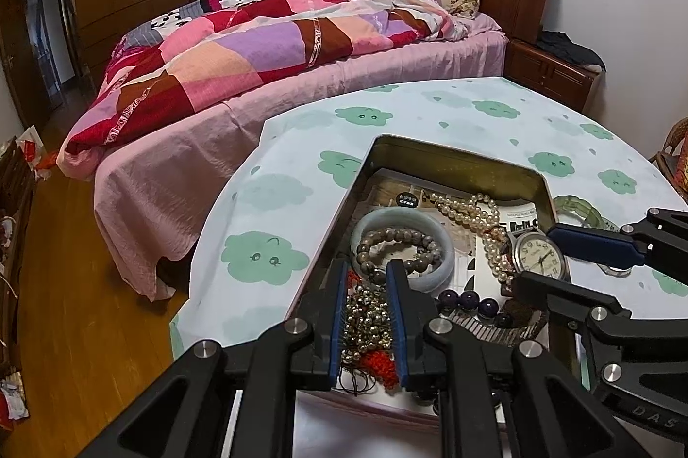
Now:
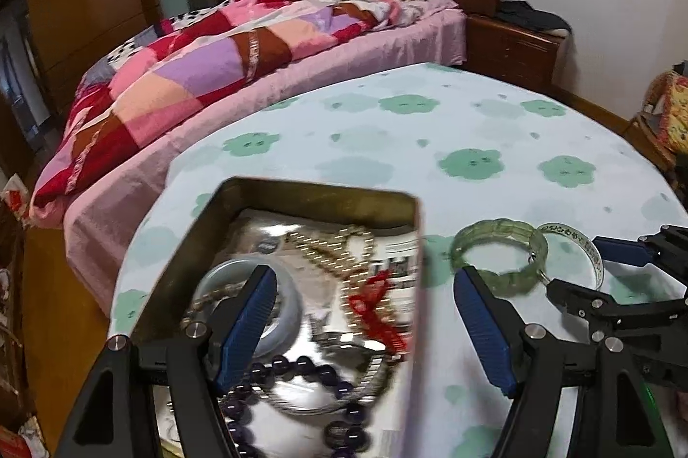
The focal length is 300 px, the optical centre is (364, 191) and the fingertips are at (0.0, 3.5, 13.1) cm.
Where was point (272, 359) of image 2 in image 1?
[442, 293]
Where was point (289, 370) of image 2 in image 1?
[459, 302]
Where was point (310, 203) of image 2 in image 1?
[444, 170]
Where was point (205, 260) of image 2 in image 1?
[353, 207]
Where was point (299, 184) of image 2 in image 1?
[449, 150]
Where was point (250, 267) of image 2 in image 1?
[404, 215]
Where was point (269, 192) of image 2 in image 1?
[409, 156]
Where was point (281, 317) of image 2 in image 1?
[445, 259]
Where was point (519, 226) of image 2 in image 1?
[582, 203]
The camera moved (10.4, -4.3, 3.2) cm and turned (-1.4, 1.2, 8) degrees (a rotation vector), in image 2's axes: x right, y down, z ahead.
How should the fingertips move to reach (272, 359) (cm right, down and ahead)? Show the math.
In image 1: (442, 293)
Lens distortion: too large to triangulate
Depth by eye ≈ 14.6 cm
Right of the camera ≈ -5.3 cm
Down from the camera ≈ 9.6 cm
Offset = (right, down, depth) - fingertips = (-5.3, 9.6, 14.6) - (0.0, 3.5, 13.1) = (-5.3, 6.1, 1.5) cm
Would the fingertips close on that exact spot? no
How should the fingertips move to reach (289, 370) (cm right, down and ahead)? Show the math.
In image 1: (459, 302)
Lens distortion: too large to triangulate
Depth by eye ≈ 14.3 cm
Right of the camera ≈ -4.2 cm
Down from the camera ≈ 10.1 cm
Offset = (right, down, depth) - fingertips = (-4.2, 10.1, 14.3) - (0.0, 3.5, 13.1) = (-4.2, 6.6, 1.2) cm
Would the fingertips close on that exact spot? no
